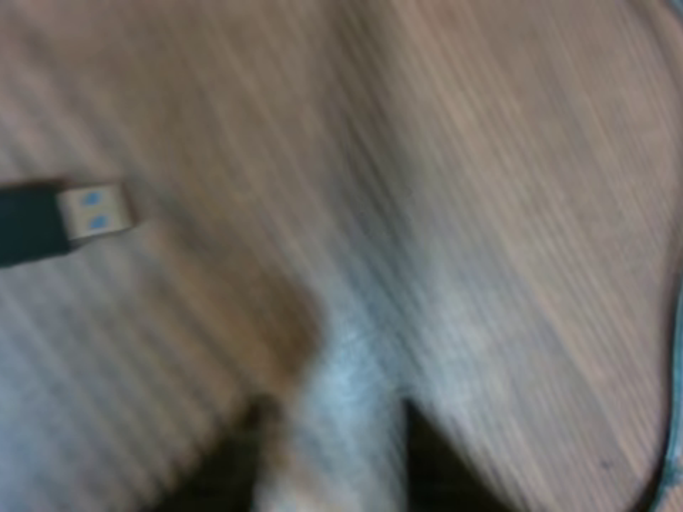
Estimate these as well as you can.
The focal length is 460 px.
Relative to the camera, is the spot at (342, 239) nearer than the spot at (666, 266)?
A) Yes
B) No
A) Yes

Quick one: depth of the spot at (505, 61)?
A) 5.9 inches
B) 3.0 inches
A) 5.9 inches

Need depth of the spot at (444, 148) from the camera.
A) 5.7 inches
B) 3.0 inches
A) 5.7 inches

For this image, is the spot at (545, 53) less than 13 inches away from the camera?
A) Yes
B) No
A) Yes

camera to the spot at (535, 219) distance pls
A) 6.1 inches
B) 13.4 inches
A) 6.1 inches

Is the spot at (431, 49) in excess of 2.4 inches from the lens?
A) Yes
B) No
A) Yes

